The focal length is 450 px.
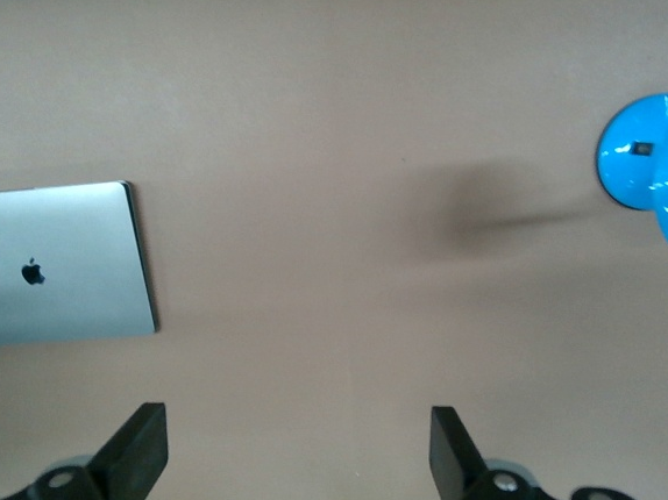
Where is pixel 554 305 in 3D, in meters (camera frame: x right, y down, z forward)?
(0.298, 0.075, 0.606)

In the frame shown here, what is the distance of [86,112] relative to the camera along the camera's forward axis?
0.562 m

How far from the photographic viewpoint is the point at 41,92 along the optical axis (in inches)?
21.97

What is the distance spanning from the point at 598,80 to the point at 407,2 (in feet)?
0.817

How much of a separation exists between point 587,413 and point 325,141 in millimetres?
532

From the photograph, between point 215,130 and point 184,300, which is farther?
point 184,300

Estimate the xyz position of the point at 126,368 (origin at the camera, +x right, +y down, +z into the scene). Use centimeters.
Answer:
(-29.8, 17.0, 64.2)

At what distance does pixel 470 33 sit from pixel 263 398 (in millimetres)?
553

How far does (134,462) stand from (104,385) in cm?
61.0

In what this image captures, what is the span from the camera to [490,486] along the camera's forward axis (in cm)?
10.2

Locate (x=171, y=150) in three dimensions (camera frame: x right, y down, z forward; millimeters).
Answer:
(-206, -127, 571)

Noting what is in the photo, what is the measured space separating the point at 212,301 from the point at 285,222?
151 mm

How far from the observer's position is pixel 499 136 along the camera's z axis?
0.559 m

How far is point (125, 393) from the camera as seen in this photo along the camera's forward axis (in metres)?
0.651

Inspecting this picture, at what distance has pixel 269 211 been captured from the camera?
586mm

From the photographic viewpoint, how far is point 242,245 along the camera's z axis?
0.597 m

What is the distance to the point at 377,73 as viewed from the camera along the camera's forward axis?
54.5 cm

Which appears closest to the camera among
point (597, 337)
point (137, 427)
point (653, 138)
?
point (137, 427)

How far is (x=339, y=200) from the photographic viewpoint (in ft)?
1.907

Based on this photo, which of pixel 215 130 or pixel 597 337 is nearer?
pixel 215 130

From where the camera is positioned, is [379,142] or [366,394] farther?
[366,394]

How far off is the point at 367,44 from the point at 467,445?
20.24 inches

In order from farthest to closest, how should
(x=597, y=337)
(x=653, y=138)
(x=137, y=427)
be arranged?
(x=597, y=337) > (x=653, y=138) > (x=137, y=427)
